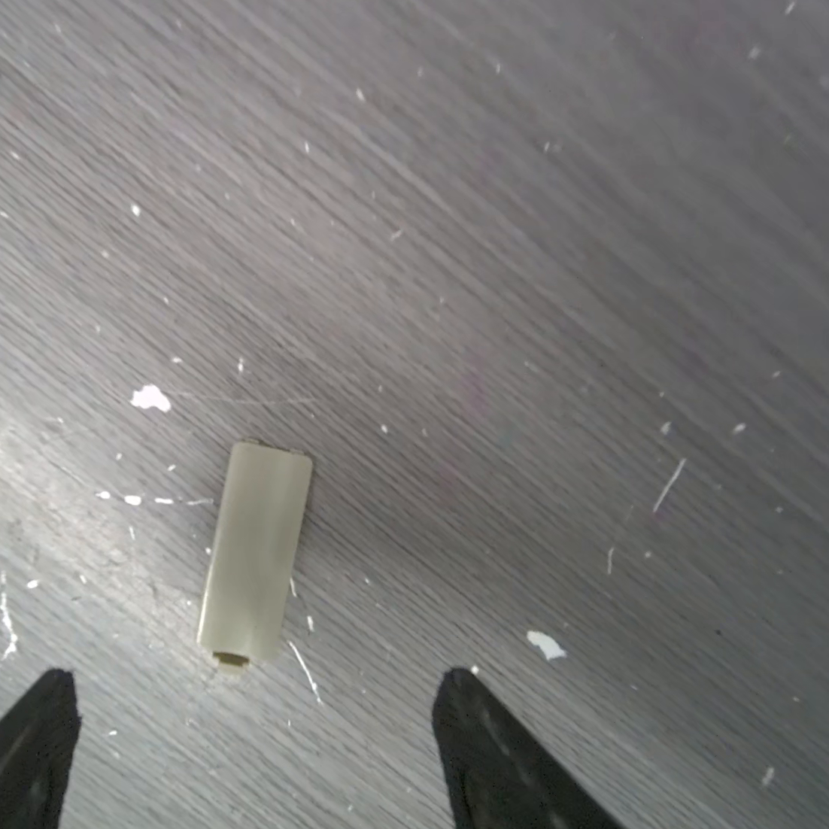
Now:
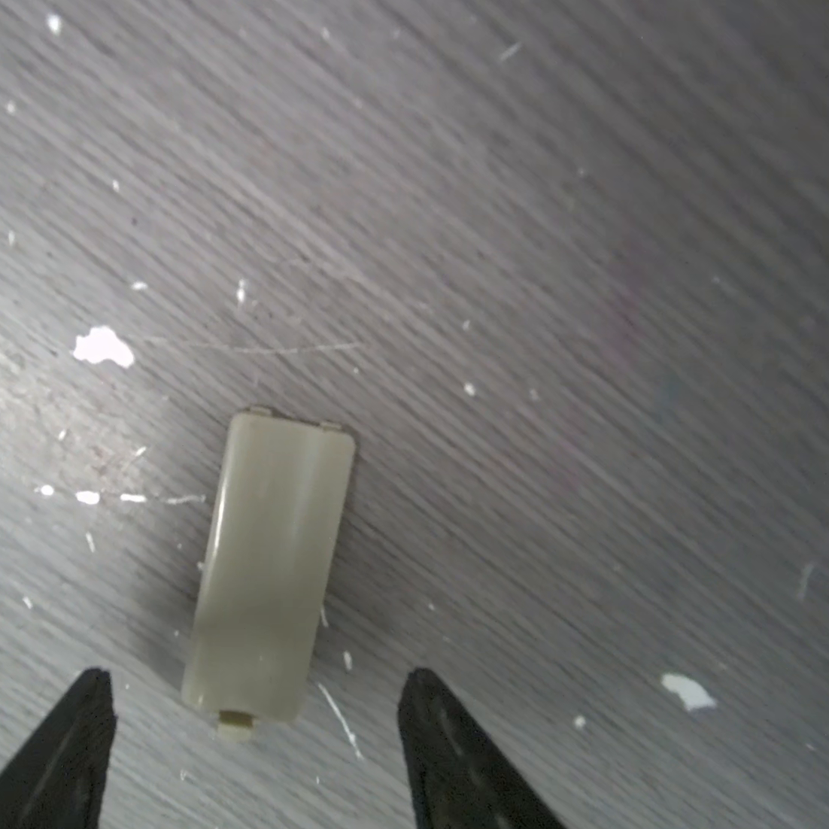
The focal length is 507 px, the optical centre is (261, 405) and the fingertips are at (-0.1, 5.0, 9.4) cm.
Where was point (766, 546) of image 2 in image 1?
[581, 536]
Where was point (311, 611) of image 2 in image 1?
[283, 583]
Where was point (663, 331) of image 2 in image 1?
[499, 394]
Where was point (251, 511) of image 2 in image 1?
[243, 510]
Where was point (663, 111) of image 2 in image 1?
[484, 269]
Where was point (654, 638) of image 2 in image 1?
[518, 603]
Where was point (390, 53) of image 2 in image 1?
[329, 233]
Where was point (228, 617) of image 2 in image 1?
[225, 588]
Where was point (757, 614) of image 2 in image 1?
[583, 585]
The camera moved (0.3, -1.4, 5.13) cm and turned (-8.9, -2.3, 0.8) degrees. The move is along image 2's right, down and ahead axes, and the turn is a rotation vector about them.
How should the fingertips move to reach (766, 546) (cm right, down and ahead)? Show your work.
In image 1: (581, 536)
Lens distortion: small
Corrected for the turn = (581, 536) rotated by (8.9, 2.3, -0.8) degrees = (602, 452)
Disparity in x = 602 - 766 = -164 px
Pixels from centre = 602 - 261 = 341 px
Depth = (focal length * move right - pixels from centre * move ahead) / disparity = (507 * 0.3 - 341 * 5.13) / (-164) = (152.1 - 1749.33) / (-164) = -1597.23 / (-164) = 9.7 cm
Right of the camera: about 9.7 cm
Down from the camera: about 2.5 cm
From the fingertips = (right, down, depth) - fingertips = (9.7, 2.5, 9.7) - (-0.1, 5.0, 9.4) = (9.8, -2.5, 0.3) cm
Between the fingers? no
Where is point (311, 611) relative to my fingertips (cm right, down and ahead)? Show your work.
In image 1: (283, 583)
Lens distortion: small
Corrected for the turn = (283, 583) rotated by (8.9, 2.3, -0.8) degrees = (304, 498)
Disparity in y = 498 - 611 = -113 px
Pixels from centre = 498 - 405 = 93 px
Depth = (focal length * move down - pixels from centre * move ahead) / disparity = (507 * (-1.4) - 93 * 5.13) / (-113) = (-709.8 - 477.09) / (-113) = -1186.89 / (-113) = 10.5 cm
Right of the camera: about 1.0 cm
Down from the camera: about 4.0 cm
From the fingertips = (right, down, depth) - fingertips = (1.0, 4.0, 10.5) - (-0.1, 5.0, 9.4) = (1.1, -1.0, 1.1) cm
Between the fingers? maybe
